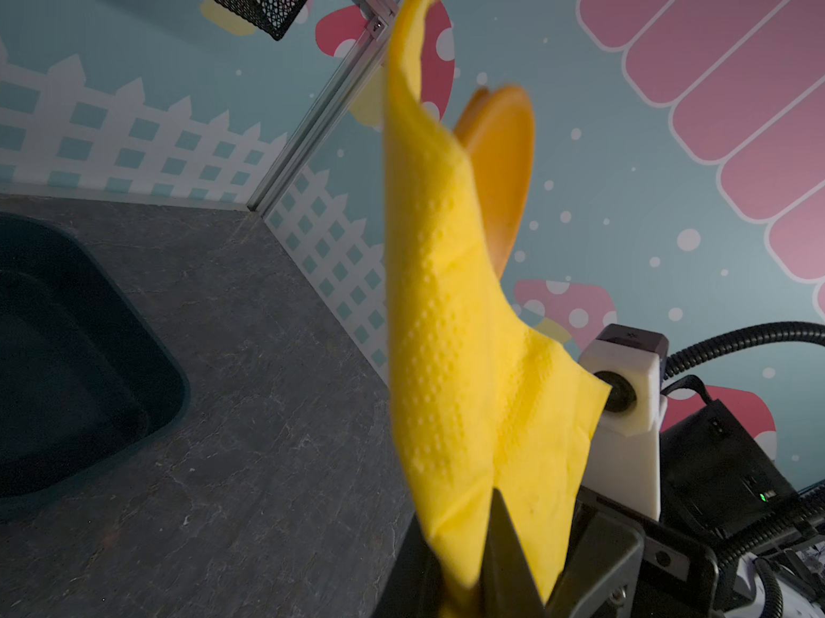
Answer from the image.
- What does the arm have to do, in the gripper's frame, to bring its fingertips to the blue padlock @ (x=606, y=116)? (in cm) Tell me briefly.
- The camera can't see the blue padlock from here.
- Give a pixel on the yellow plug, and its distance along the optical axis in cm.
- I can't tell, because I don't see any yellow plug.
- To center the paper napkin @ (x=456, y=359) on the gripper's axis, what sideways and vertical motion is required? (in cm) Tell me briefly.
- Go 0.0 cm right and 5.1 cm up.
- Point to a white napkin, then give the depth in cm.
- There isn't a white napkin in this view.
